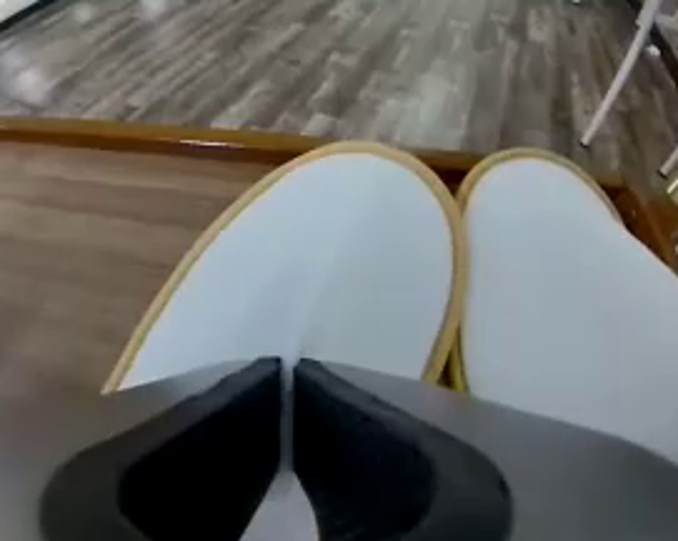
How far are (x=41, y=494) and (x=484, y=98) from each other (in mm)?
1545

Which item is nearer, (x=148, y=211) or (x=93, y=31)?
(x=148, y=211)

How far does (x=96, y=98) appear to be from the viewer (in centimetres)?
116.2

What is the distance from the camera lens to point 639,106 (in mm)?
1387

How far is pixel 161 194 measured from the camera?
0.181 metres

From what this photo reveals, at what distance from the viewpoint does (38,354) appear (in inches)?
5.49

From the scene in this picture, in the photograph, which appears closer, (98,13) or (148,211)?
(148,211)

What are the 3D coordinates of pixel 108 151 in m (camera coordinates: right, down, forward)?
(-0.136, -0.065, 0.189)

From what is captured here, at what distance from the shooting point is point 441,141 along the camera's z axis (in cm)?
116.5

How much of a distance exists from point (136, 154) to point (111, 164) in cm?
1.6

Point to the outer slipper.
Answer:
(591,306)

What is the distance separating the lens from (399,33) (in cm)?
150.4

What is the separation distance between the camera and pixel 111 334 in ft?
0.490

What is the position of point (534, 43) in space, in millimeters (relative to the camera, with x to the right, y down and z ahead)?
(1015, -1067, 1572)

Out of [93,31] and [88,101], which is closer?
[88,101]

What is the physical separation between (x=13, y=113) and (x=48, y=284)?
1612 millimetres

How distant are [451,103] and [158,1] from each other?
66.83 inches

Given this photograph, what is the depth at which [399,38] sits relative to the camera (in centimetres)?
147.6

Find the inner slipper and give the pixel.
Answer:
(306, 251)
